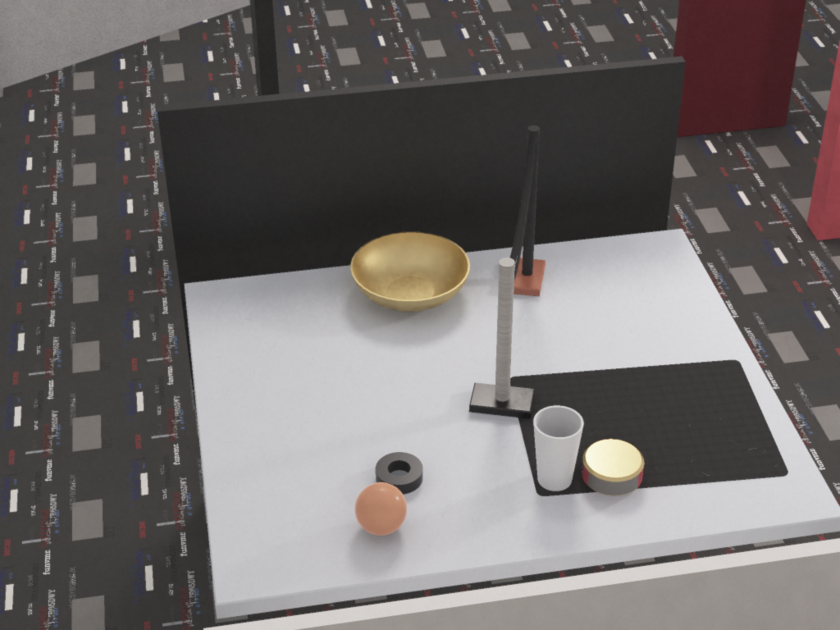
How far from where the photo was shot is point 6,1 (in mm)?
4127

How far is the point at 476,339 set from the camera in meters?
2.361

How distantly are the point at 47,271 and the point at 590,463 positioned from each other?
1864 mm

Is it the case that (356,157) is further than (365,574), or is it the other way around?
(356,157)

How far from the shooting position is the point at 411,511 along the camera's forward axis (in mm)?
2062

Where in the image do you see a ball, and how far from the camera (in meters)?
(381,509), 1.982 meters

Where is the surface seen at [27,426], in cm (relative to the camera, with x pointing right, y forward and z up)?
(-81.1, 311.3, -23.1)

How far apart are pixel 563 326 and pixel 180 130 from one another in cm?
69.0

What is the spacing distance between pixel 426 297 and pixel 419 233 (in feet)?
0.400

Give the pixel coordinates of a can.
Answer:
(613,467)

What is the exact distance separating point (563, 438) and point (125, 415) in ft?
4.533

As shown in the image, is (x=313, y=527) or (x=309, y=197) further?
(x=309, y=197)

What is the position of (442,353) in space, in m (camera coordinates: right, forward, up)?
(0.035, 2.334, -0.059)

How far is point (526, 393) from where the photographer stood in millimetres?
2233

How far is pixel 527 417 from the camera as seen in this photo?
7.241 ft

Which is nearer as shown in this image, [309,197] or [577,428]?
[577,428]

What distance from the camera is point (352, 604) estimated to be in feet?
8.943

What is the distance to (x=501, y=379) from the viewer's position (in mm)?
2193

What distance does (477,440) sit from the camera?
217.6cm
